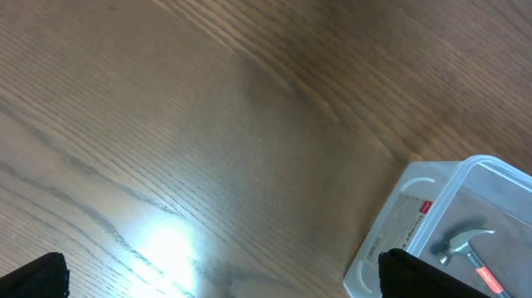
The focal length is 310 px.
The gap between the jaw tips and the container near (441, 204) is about 227 mm.
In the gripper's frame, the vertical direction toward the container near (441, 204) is down.
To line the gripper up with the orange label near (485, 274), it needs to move 281 mm right.
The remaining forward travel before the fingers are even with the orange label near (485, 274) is 175 mm.
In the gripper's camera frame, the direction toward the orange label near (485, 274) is down.
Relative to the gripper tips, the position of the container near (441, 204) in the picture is higher.
